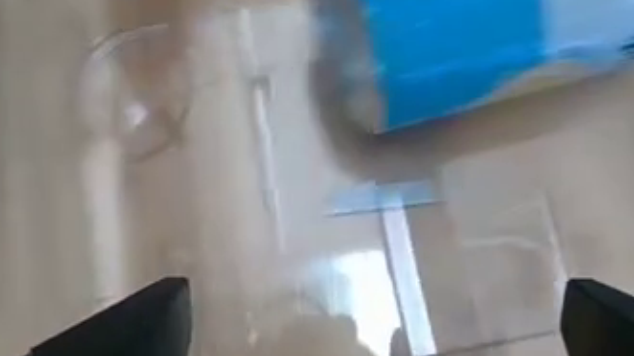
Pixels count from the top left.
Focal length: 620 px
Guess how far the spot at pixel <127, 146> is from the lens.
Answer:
23.7cm
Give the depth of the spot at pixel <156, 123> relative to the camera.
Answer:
24.0cm
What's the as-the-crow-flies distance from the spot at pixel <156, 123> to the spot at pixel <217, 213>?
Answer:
4.3cm
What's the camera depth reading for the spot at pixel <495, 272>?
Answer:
22.7cm
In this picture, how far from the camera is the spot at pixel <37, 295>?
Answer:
22.1cm
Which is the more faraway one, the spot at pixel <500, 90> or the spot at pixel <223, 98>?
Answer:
The spot at pixel <223, 98>
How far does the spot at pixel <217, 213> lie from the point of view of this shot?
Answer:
23.1cm
